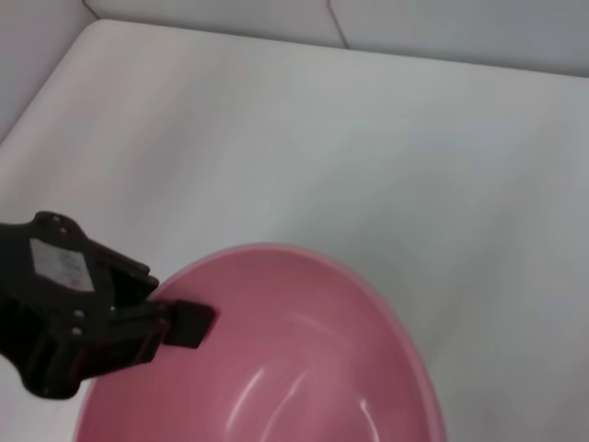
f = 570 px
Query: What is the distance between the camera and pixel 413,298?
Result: Roughly 0.406 metres
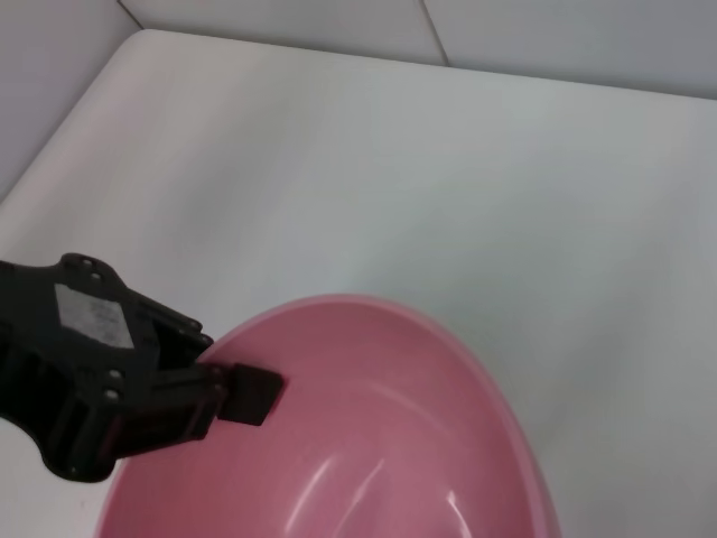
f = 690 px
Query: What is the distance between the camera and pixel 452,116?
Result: Roughly 0.476 metres
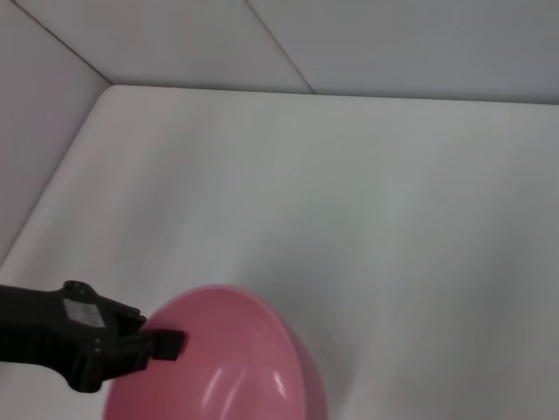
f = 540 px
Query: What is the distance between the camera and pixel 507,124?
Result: Roughly 0.468 metres
